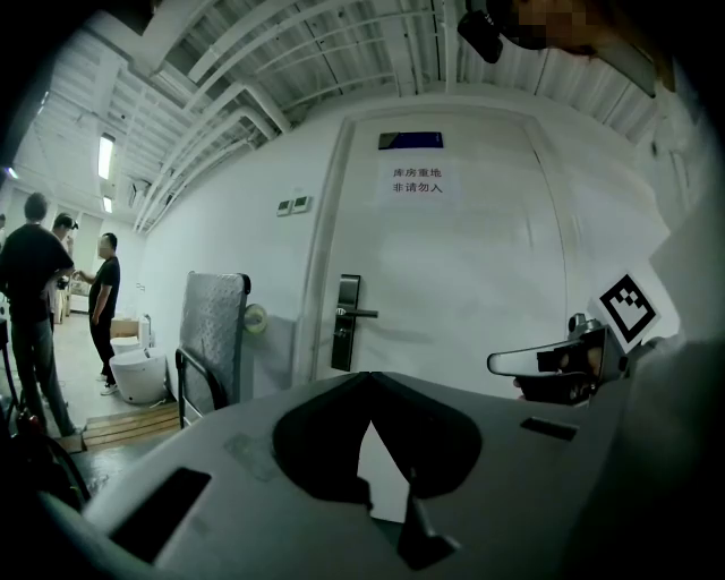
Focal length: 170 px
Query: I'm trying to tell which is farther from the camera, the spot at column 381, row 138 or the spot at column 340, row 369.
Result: The farther one is the spot at column 381, row 138.
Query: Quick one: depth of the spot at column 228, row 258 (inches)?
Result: I'd estimate 34.1 inches.
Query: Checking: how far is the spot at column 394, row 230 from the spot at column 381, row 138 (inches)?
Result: Estimated: 19.8 inches.
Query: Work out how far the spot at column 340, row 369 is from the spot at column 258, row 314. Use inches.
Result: That's roughly 16.4 inches.
